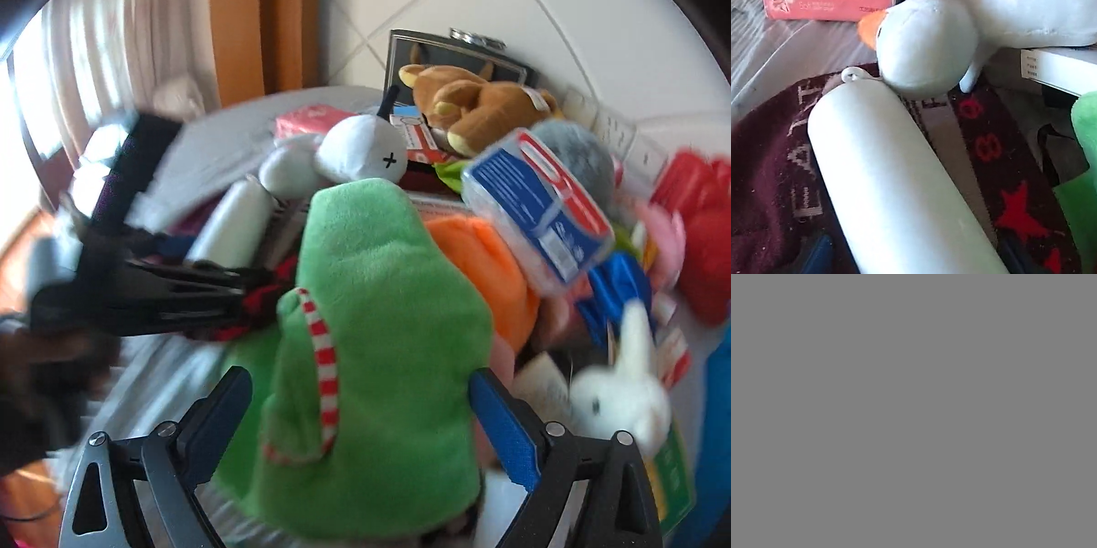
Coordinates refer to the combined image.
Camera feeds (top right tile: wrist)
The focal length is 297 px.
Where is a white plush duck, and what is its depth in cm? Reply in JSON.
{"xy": [991, 13], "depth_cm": 11.6}
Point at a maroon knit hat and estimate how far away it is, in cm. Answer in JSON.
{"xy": [758, 230], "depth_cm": 10.6}
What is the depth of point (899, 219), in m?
0.087
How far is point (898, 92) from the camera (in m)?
0.122
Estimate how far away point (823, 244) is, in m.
0.098
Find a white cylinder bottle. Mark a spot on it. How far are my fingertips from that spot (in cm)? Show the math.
Where the fingertips would meet: pixel (910, 237), depth ≈ 13.1 cm
White cylinder bottle: pixel (903, 211), depth ≈ 8.8 cm
Ahead = object depth - fingertip depth = 8.8 - 13.1 = -4.3 cm
Right of the fingertips ≈ -0.2 cm
Down from the fingertips ≈ -1.9 cm
Total distance = √(ahead² + right² + down²) = √((-4.3)² + (-0.2)² + (-1.9)²) = 4.7 cm
